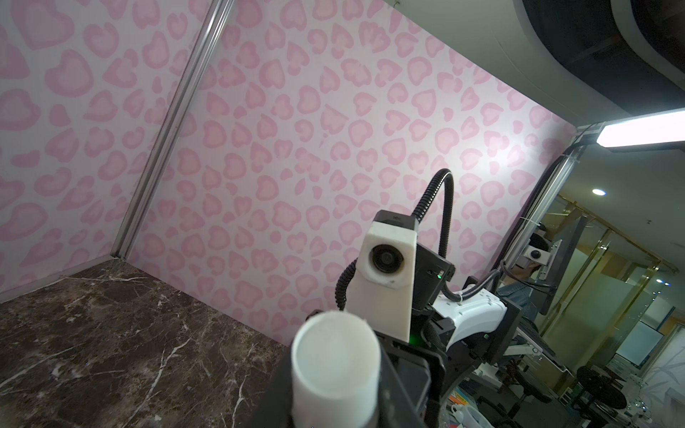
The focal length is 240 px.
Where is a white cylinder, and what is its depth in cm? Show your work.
Position in the image: (336, 346)
Endpoints: (292, 369), (379, 369)
Apparent size = 379 - 292 = 87 px
True size ≈ 2.3 cm
Depth = focal length × true size / apparent size = 240 × 2.3 / 87 = 6.3 cm
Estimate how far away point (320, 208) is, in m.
0.725
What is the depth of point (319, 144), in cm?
69.8
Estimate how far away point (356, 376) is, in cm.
6.0
